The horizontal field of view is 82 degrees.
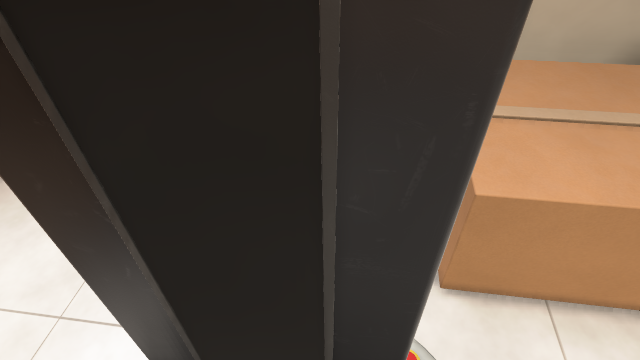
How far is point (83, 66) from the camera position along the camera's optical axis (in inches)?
5.20

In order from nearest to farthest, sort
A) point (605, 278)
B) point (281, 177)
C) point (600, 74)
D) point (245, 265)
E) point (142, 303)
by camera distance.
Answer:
point (281, 177), point (245, 265), point (142, 303), point (605, 278), point (600, 74)

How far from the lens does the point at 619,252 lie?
31.95 inches

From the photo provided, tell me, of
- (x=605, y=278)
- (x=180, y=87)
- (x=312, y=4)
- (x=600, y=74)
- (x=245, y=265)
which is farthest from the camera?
(x=600, y=74)

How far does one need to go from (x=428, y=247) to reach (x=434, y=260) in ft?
0.04

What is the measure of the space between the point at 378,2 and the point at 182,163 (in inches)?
4.00

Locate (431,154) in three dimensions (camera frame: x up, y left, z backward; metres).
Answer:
(0.009, -0.041, -0.138)

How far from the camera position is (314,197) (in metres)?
0.16

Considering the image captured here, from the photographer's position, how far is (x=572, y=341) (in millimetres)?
891

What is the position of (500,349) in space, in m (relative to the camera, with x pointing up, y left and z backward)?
(-0.401, -0.427, -0.880)

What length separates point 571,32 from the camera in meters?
1.31

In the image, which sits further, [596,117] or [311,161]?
[596,117]

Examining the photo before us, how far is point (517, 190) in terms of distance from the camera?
0.76 metres

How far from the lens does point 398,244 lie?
175mm

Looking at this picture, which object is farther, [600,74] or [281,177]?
[600,74]

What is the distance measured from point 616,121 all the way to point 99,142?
44.55 inches

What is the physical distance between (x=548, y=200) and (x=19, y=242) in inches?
56.64

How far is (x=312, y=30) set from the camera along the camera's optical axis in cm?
11.2

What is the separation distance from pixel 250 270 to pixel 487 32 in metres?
0.16

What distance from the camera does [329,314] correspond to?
0.23 m

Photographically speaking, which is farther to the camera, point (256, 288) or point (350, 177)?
point (256, 288)

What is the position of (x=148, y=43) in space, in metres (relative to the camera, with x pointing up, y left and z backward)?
(0.045, 0.056, -0.122)

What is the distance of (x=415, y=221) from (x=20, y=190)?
0.20 metres
